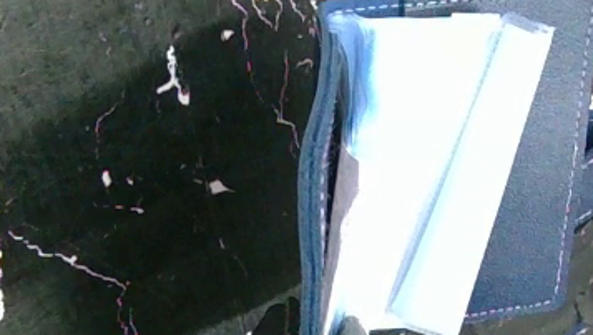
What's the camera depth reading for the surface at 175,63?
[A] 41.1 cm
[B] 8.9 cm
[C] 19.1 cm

C

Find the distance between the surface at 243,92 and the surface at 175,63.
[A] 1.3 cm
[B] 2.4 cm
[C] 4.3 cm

B

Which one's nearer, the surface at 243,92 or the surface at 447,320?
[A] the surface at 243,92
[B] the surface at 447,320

B

